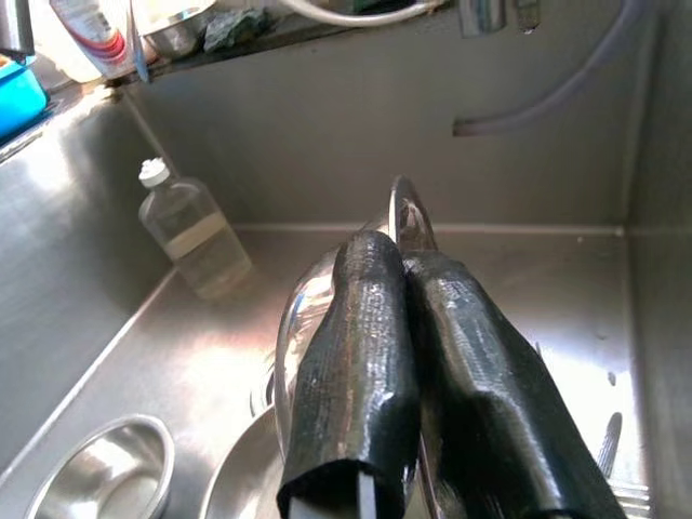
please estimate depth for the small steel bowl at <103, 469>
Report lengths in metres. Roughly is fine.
0.37
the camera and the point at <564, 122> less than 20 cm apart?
No.
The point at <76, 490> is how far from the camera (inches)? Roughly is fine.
14
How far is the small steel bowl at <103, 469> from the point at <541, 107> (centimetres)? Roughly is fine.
48
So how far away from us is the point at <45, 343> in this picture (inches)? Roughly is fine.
18
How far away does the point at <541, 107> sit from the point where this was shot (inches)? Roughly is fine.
13
